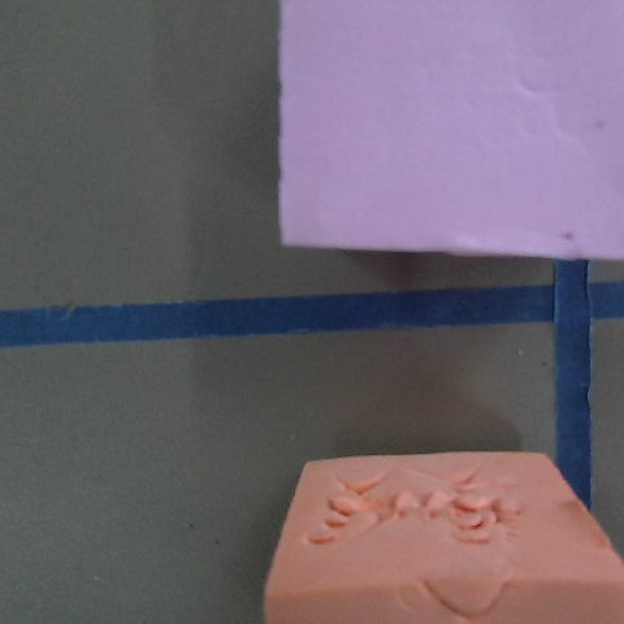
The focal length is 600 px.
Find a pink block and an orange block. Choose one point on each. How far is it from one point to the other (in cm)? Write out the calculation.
Pink block: pixel (459, 126), depth ≈ 9.5 cm
Orange block: pixel (447, 538), depth ≈ 11.1 cm
Difference in the image plane ≈ 7.1 cm
Depth difference = 11.1 − 9.5 = 1.6 cm
Distance = √(difference in the image plane² + depth difference²) = √(7.1² + 1.6²) = 7.3 cm
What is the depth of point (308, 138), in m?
0.095
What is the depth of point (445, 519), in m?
0.118
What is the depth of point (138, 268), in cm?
15.6
